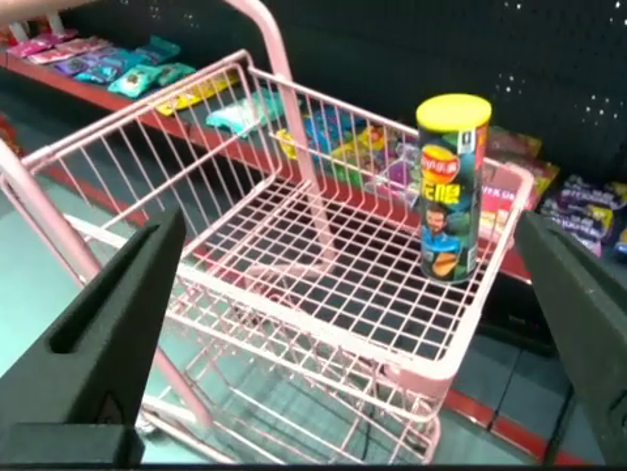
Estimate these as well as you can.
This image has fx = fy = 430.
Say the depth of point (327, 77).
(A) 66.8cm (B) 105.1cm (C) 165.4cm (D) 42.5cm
(B)
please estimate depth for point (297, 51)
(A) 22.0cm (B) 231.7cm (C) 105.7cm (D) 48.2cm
(C)
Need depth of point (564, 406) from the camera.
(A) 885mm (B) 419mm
(A)
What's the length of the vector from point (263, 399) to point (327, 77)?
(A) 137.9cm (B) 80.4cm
(B)
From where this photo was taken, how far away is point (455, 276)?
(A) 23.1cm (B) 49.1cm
(B)
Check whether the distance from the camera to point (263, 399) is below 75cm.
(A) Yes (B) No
(B)
